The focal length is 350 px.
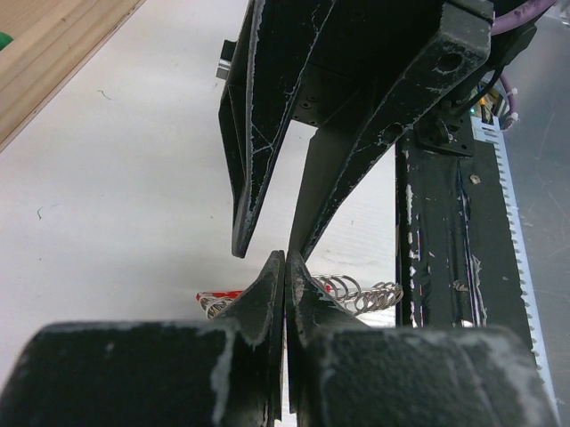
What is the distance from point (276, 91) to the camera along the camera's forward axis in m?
0.118

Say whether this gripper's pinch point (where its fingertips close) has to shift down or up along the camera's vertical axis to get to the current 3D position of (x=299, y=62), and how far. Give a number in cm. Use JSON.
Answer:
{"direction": "up", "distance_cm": 6.7}

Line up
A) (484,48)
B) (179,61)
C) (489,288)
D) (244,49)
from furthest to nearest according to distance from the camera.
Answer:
(179,61) > (489,288) > (244,49) > (484,48)

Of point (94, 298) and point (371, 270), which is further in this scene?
point (371, 270)

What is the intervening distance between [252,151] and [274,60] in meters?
0.035

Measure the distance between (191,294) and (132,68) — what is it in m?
0.250

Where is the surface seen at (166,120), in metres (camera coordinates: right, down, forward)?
(-0.122, -0.090, 0.339)

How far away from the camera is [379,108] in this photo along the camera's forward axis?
0.124 meters

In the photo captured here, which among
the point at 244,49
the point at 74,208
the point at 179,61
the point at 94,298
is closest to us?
the point at 244,49

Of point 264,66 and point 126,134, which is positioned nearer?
point 264,66

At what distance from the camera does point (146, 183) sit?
30.5cm

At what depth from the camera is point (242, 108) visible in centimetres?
15.5

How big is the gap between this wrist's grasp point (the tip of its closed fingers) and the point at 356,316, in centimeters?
16.3

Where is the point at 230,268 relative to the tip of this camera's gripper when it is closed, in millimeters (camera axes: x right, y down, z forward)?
(-47, 26, 137)

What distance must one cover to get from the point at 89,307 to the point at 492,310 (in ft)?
1.097

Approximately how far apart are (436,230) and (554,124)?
265mm

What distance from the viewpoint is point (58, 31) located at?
30.4 centimetres

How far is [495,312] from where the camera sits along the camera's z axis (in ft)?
1.017

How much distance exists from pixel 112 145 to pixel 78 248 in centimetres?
10.1

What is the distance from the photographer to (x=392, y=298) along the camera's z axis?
292mm

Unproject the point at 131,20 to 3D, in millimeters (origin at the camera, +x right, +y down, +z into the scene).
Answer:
(-181, -218, 391)

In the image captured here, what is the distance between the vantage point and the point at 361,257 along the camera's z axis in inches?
12.38

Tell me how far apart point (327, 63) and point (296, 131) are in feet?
0.755

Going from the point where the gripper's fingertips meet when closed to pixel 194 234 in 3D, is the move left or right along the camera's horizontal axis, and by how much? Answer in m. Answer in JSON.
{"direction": "left", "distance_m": 0.078}

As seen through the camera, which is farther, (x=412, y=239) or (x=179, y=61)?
(x=179, y=61)

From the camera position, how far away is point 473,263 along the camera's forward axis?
329 millimetres

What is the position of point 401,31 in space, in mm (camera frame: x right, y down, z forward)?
(37, -61, 116)
